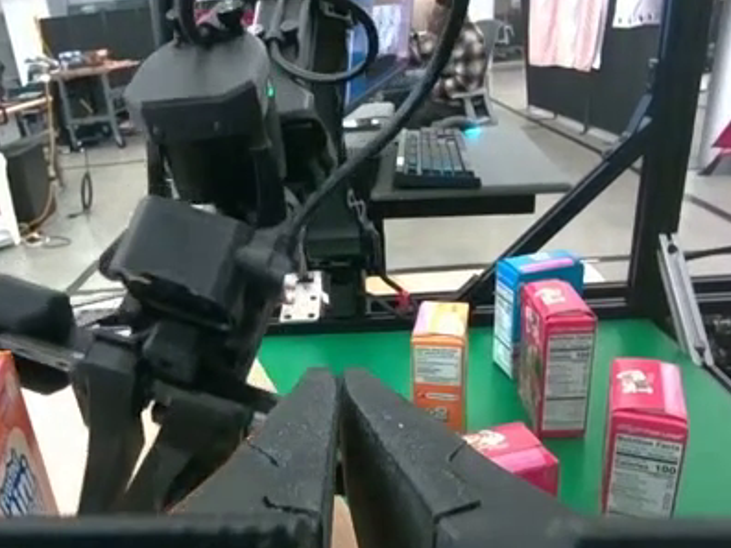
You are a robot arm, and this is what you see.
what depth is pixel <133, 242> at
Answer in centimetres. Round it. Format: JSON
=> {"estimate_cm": 21}
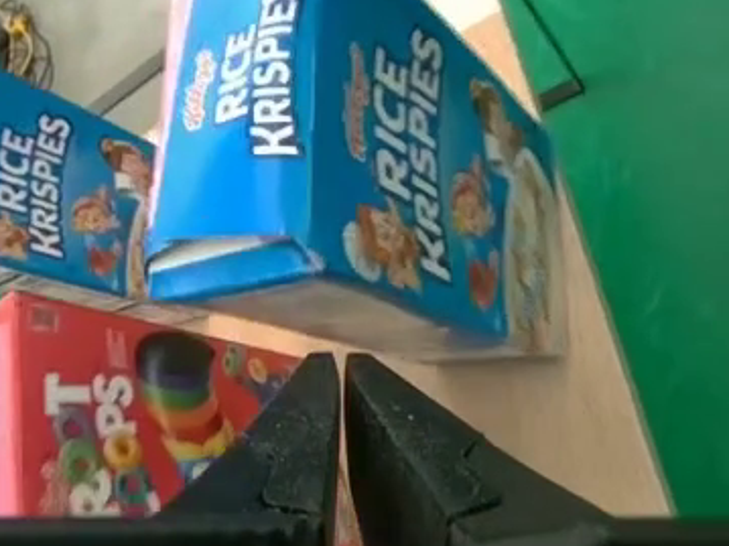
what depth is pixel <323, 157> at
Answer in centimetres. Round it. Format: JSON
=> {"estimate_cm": 11}
